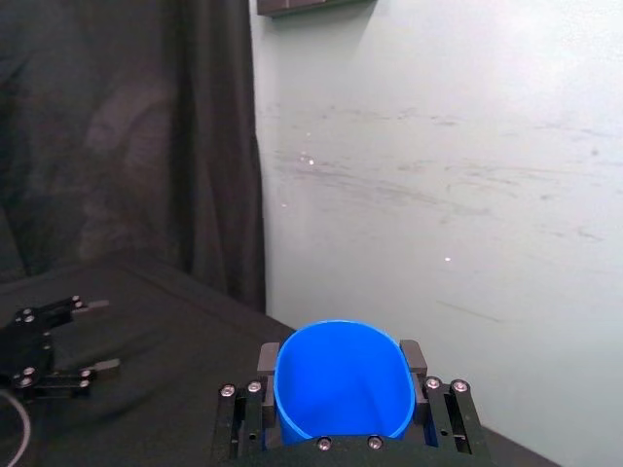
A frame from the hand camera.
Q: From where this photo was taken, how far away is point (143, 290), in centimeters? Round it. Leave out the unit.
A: 66
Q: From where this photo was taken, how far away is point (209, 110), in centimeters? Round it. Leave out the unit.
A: 82
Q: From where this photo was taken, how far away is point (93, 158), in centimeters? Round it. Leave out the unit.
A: 74
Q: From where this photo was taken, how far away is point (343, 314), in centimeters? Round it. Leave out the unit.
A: 89
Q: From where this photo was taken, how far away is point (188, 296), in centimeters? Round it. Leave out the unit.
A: 65
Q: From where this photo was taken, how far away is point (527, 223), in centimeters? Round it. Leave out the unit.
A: 58
